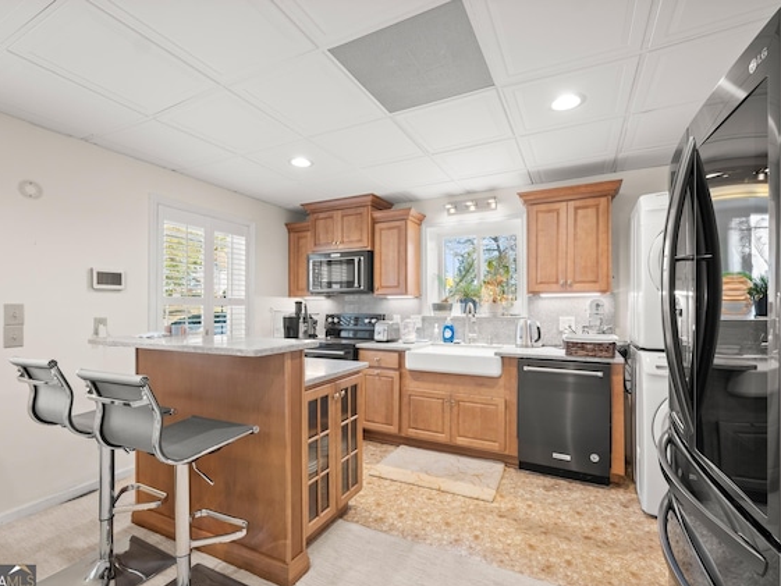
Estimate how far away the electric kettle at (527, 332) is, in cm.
352.1
